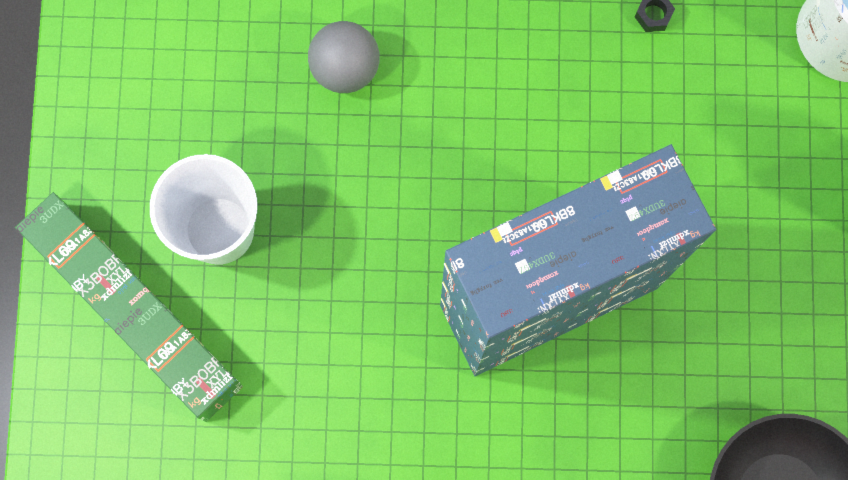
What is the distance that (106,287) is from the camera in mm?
1090

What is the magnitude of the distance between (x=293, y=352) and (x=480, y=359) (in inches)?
6.97

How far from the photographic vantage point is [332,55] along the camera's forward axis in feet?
3.66

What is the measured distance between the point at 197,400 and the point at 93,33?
0.998 feet

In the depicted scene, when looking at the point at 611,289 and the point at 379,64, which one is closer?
the point at 611,289

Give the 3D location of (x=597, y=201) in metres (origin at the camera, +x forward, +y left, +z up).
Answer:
(0.913, -0.104, 0.023)

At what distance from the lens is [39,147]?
1.16 m

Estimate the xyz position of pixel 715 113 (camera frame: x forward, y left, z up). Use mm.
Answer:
(1163, -222, 97)

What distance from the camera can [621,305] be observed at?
1.13 metres

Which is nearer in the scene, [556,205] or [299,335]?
[556,205]

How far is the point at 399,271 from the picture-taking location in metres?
1.14

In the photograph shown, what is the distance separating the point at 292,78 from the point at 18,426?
33.0 centimetres

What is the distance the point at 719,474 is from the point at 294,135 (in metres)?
0.40

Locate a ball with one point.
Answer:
[343, 57]

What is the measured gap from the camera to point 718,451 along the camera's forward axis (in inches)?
43.92

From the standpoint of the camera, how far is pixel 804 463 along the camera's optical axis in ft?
3.64

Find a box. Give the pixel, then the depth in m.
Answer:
(129, 307), 1.088 m

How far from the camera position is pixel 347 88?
1132 millimetres

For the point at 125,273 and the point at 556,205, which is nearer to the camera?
the point at 556,205
